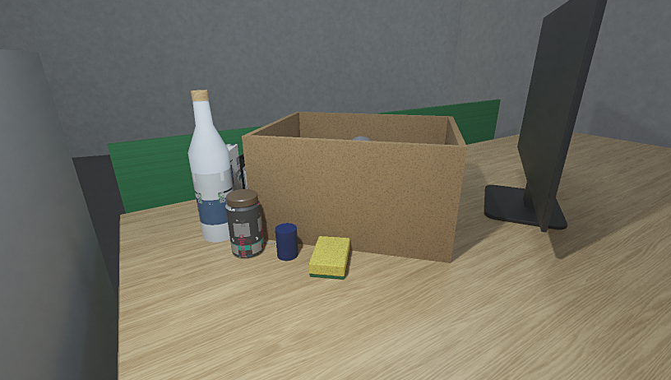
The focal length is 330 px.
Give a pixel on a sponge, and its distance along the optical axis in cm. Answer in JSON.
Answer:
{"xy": [330, 257], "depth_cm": 58.4}

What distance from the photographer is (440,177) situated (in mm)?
562

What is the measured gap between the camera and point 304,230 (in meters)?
0.67

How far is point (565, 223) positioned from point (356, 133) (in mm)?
519

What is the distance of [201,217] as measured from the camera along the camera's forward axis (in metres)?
0.68

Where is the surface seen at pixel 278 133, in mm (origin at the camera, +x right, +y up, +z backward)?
(-132, 130, -759)

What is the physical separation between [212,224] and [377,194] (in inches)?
13.47

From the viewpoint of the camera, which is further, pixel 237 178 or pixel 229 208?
pixel 237 178

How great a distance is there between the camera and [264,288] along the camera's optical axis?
0.55 meters

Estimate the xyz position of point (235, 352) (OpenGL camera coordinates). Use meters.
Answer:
(-0.131, -0.212, -0.433)

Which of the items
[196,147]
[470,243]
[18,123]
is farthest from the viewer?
[470,243]

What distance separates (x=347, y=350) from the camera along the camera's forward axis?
0.43 metres

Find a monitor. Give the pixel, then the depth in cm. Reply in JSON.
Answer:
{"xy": [551, 113], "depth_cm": 62.6}

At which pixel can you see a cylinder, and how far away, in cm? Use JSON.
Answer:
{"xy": [286, 241], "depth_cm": 61.0}

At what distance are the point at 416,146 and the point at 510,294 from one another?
0.28 meters

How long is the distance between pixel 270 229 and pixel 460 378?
1.407 feet

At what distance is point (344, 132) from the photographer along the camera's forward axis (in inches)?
34.25

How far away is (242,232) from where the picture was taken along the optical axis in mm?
608

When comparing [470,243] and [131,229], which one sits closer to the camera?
[470,243]

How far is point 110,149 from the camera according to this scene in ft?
3.33

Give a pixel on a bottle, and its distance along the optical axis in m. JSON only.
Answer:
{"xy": [210, 171], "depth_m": 0.634}
